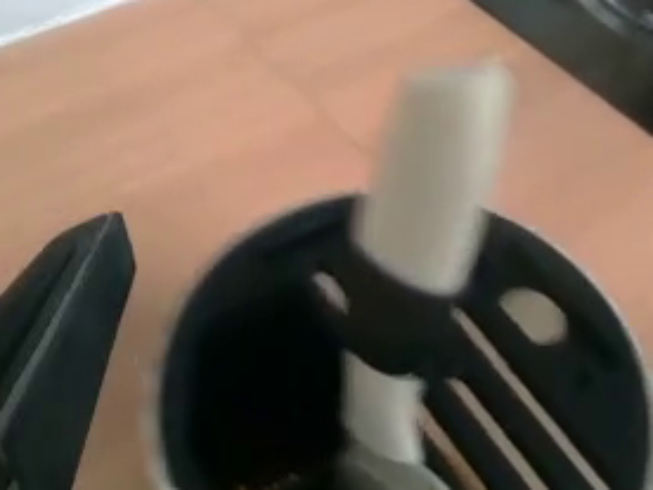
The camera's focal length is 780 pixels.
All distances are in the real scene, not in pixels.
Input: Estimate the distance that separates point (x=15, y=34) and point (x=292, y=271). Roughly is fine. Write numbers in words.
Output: Twenty inches.
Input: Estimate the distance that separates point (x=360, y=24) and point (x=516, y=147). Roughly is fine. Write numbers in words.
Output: Eight inches.
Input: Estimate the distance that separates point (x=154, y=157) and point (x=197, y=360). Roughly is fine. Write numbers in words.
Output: Fourteen inches.
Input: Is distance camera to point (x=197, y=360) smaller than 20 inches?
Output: Yes.
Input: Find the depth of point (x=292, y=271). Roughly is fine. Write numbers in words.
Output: Ten inches.
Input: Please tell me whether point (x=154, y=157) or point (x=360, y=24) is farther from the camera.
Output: Point (x=360, y=24).
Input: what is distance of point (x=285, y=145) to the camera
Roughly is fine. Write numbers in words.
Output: Twenty-three inches.
